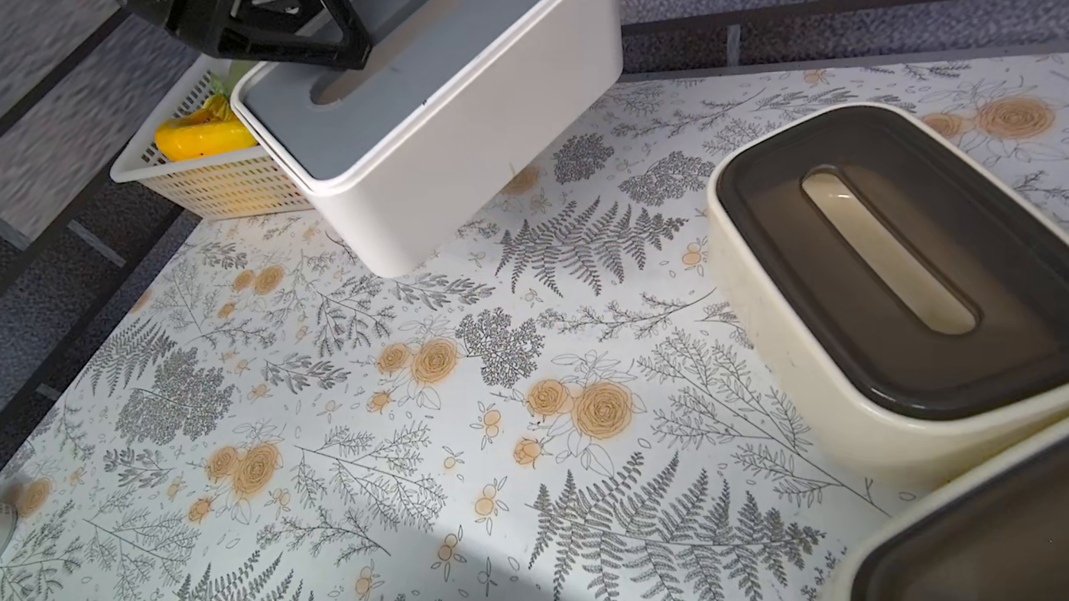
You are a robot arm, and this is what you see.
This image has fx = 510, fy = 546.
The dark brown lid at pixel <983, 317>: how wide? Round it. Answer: Around 12 cm, I'd say.
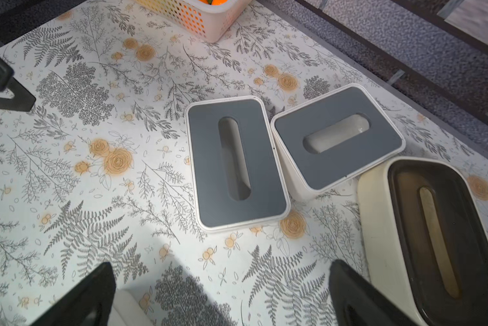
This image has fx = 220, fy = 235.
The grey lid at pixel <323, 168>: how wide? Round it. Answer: Around 12 cm, I'd say.
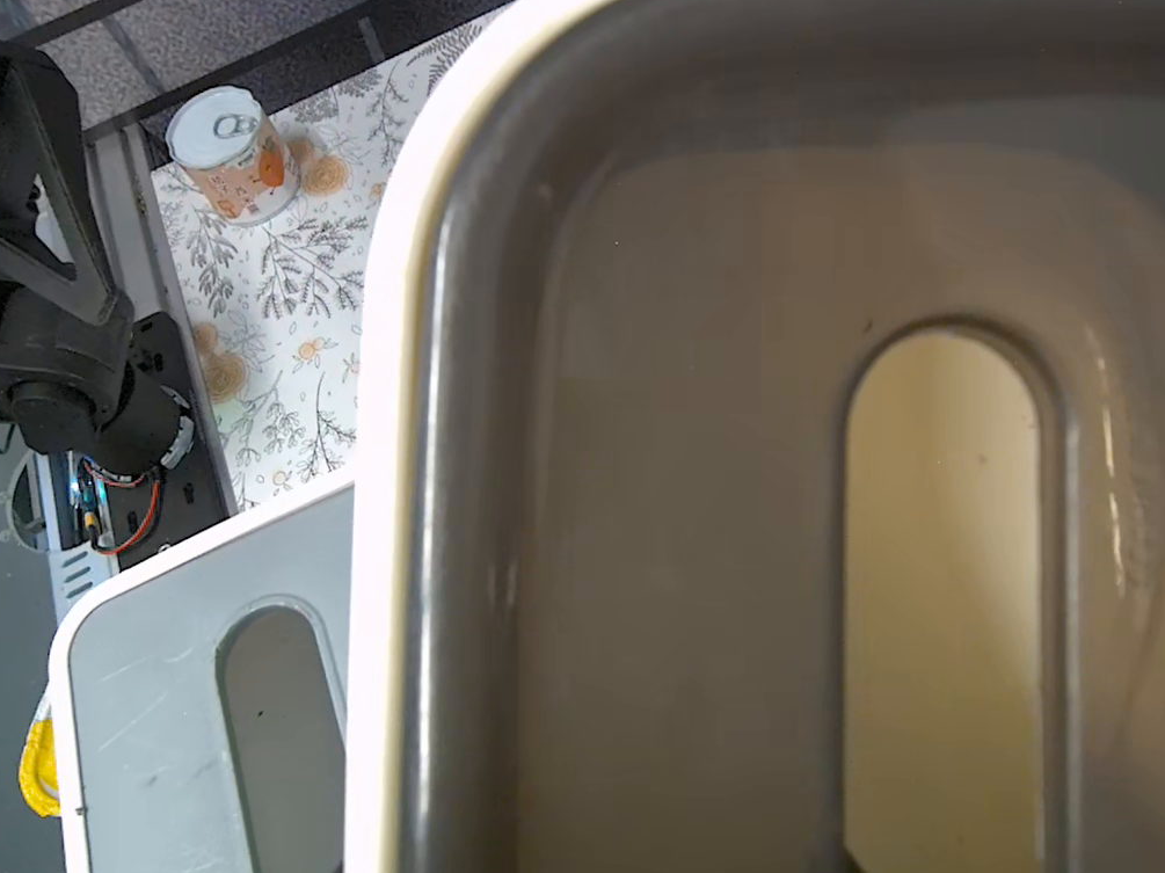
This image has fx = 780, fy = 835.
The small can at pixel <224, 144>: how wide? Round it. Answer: Around 7 cm, I'd say.
